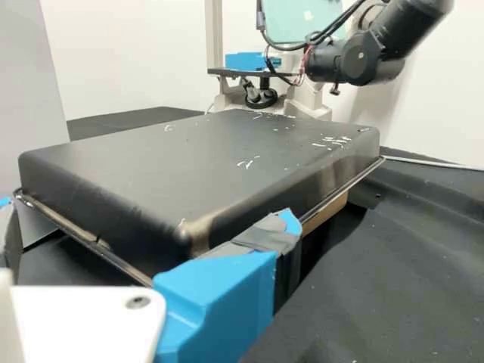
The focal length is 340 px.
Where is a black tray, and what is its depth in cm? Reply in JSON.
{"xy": [188, 165], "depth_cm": 31.4}
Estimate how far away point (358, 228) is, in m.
0.423
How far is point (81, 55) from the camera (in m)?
1.125
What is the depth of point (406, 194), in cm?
50.7
